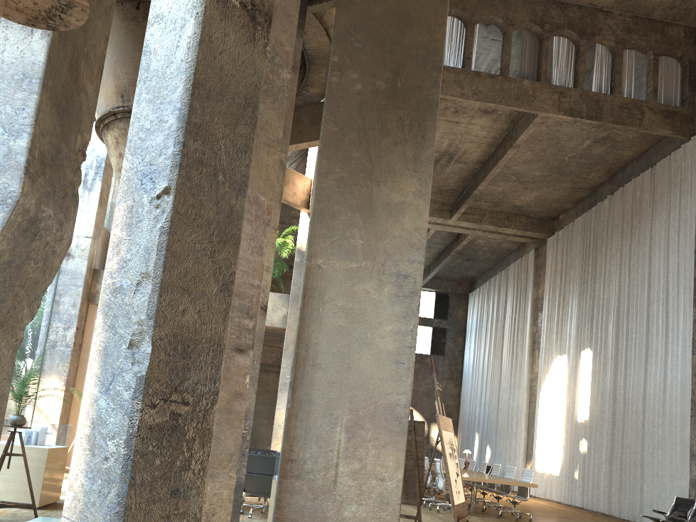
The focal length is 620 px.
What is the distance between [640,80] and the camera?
17.5 m

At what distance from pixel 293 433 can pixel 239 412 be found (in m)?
0.76

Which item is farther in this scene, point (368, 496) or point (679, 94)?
point (679, 94)

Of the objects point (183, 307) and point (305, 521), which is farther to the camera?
point (305, 521)

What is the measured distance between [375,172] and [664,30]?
12.5 meters

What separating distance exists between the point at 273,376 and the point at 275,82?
23975mm

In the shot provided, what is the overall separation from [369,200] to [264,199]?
1.17 meters

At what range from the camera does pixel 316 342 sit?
18.2 feet

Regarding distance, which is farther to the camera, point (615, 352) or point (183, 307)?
point (615, 352)

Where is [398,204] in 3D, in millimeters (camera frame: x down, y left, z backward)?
(-523, -473, -5974)

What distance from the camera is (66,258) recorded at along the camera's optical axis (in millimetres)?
12288

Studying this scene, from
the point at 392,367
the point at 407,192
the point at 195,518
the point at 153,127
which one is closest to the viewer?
the point at 195,518

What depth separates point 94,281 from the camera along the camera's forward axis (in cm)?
1261

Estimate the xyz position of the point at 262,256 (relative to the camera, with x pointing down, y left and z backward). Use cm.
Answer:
(-3, 69, -509)

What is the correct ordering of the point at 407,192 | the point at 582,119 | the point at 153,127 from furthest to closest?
the point at 582,119 > the point at 407,192 > the point at 153,127

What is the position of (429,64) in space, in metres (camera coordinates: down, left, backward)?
(-1.89, -0.79, -6.39)

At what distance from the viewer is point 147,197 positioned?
207 centimetres

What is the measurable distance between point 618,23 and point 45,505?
15.2 meters

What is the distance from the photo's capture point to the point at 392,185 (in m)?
6.02

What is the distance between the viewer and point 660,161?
15534 millimetres

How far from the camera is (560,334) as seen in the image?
19199 mm

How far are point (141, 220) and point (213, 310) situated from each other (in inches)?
14.4

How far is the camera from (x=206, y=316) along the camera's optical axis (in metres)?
2.05
